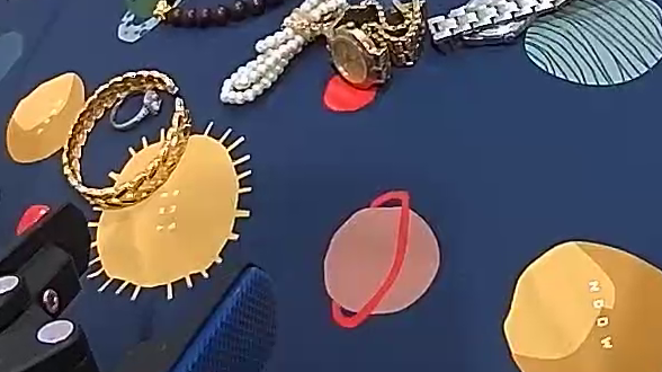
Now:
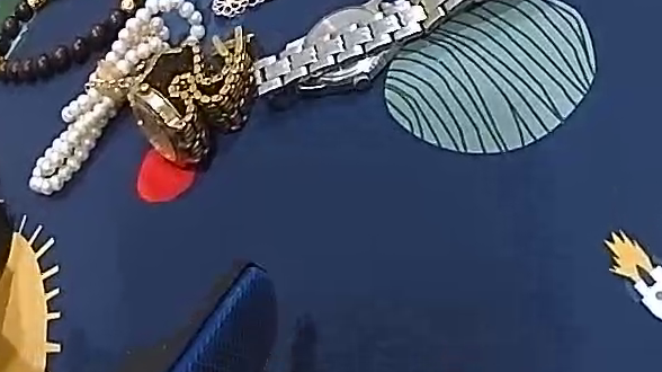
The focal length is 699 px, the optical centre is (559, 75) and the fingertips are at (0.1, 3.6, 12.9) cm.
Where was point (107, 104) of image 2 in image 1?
[298, 41]
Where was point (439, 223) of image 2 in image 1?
[567, 125]
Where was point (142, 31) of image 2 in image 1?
out of view
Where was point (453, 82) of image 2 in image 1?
[574, 42]
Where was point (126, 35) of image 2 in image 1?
out of view
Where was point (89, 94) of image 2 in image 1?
[284, 32]
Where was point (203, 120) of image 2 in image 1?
[390, 53]
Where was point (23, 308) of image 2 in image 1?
[210, 187]
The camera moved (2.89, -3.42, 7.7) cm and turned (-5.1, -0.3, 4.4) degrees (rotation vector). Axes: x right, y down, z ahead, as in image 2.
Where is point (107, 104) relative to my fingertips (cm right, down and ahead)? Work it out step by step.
In image 1: (298, 41)
Lens distortion: too large to triangulate
Depth ≈ 16.2 cm
Right of the camera ≈ -12.4 cm
Down from the camera ≈ 0.8 cm
From the fingertips = (right, down, depth) − fingertips = (-12.4, 0.8, 16.2) − (0.1, 3.6, 12.9) = (-12.5, -2.8, 3.3) cm
Between the fingers? no
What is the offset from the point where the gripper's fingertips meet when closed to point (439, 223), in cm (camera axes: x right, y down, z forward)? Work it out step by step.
In image 1: (567, 125)
Lens distortion: small
Without the rotation = (567, 125) rotated by (5.1, 0.3, -4.4) degrees = (572, 62)
Disparity in y = 62 − 223 = -161 px
Pixels from centre = 62 − 75 = -13 px
Depth = (focal length × move down − pixels from centre × move ahead) ÷ disparity = (699 × (-3.42) − (-13) × 7.7) ÷ (-161) = (-2390.58 − (-100.1)) ÷ (-161) = -2290.48 ÷ (-161) = 14.2 cm
Right of the camera = (x − centre x) × depth ÷ focal length = (439 − 559) × 14.2 ÷ 699 = -2.4 cm
Down from the camera = (y − centre y) × depth ÷ focal length = (223 − 75) × 14.2 ÷ 699 = 3.0 cm
From the fingertips = (right, down, depth) − fingertips = (-2.4, 3.0, 14.2) − (0.1, 3.6, 12.9) = (-2.5, -0.6, 1.3) cm
Between the fingers? maybe
